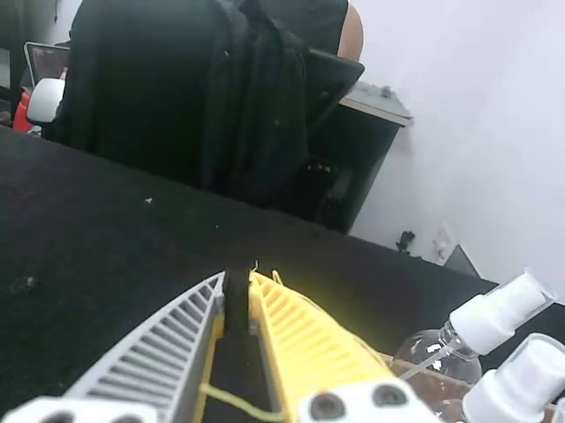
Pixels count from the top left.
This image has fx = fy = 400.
| point (433, 374) depth (inches) | 8 |
| true distance point (206, 249) to point (88, 296) (inches) | 5 |
| depth margin point (355, 122) over point (88, 296) (inches) | 63 |
| point (300, 115) depth (inches) | 25 |
| camera-to-point (531, 159) distance (inches) | 49 |
| camera range to point (123, 306) (inches) | 12 |
| depth reading for point (206, 249) (inches) | 15 |
